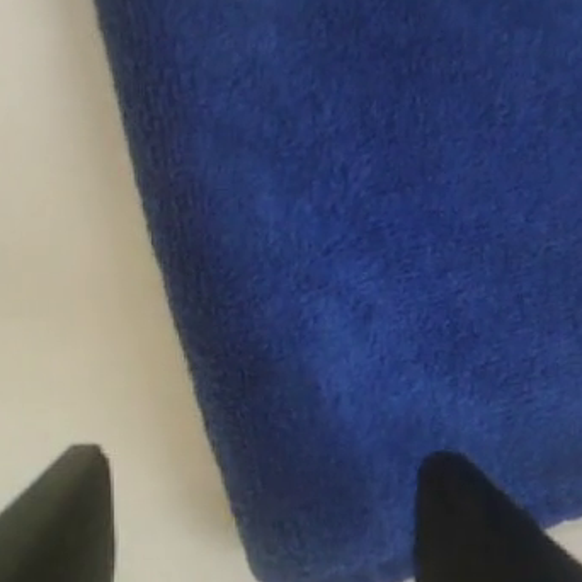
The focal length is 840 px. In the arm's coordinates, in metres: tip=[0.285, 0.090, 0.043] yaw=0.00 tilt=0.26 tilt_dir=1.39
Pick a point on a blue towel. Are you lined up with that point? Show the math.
Blue towel: pixel (477, 172)
Where the gripper would land: (251, 449)
Gap right in the image ≈ 0.040 m
Gap up in the image ≈ 0.050 m
Image right, in the arm's axes = (cos(yaw), sin(yaw)) = (cos(0.00), sin(0.00)) = (1.000, 0.000)
Image up, in the arm's axes = (-sin(yaw), cos(yaw)) = (0.000, 1.000)
Move = gap right * image right + gap up * image up = 0.040 * (1.000, 0.000) + 0.050 * (0.000, 1.000) = (0.040, 0.050) m
Target = tip + move = (0.285, 0.090) + (0.040, 0.050) = (0.325, 0.140) m
Distance to move = sqrt(0.040^2 + 0.050^2) = 0.064 m
Lined up (within 0.02 m)? 0.064 >= 0.02, so no
